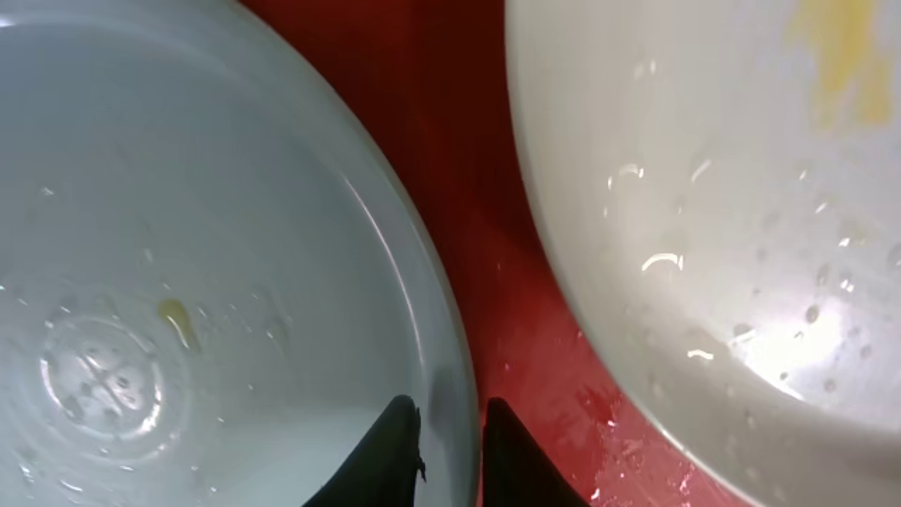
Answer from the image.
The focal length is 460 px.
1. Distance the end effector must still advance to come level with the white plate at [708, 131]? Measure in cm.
Around 1.2 centimetres.
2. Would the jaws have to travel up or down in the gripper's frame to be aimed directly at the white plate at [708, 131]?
Up.
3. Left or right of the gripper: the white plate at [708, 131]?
Right.
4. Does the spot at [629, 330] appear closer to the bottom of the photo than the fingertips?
No.
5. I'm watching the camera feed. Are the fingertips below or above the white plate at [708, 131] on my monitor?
Below.
